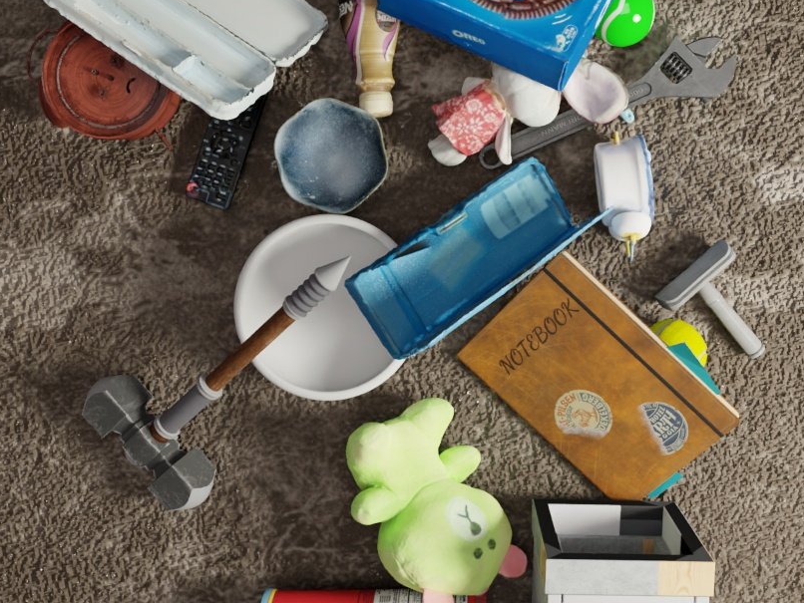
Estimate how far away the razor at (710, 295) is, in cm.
92.1
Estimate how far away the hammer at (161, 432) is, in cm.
84.1
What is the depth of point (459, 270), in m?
0.788
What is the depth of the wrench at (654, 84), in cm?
91.4
